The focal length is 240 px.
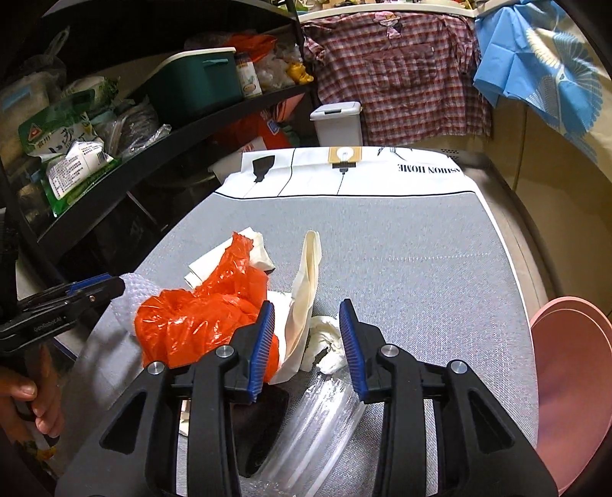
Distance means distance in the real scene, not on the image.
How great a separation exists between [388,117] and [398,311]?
1.002 meters

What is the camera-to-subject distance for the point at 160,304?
0.113 m

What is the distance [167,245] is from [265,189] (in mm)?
189

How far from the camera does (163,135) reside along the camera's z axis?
14.04 inches

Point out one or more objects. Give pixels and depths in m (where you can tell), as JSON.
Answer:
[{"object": "cream paper strip", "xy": [306, 291], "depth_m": 0.128}, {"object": "white tissue", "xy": [329, 344], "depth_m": 0.155}, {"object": "clear plastic sleeve", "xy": [318, 428]}, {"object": "pink bin", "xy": [574, 382]}]

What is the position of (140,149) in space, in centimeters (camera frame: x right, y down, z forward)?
(-29.2, -17.9, 31.2)

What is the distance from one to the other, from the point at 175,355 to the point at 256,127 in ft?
2.460

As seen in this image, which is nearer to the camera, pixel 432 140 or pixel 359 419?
pixel 359 419

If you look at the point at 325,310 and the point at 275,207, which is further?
the point at 275,207

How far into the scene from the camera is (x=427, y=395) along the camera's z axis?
6.1cm

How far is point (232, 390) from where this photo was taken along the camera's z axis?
2.40 inches

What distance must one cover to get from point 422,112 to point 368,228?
3.020 ft

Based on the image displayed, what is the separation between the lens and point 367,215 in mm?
279

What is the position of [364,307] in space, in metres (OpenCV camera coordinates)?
(0.048, 0.047, 0.187)

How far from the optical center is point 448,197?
0.864ft

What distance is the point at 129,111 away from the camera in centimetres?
27.6

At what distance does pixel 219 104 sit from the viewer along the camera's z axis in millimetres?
453

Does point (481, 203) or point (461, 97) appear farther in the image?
point (461, 97)
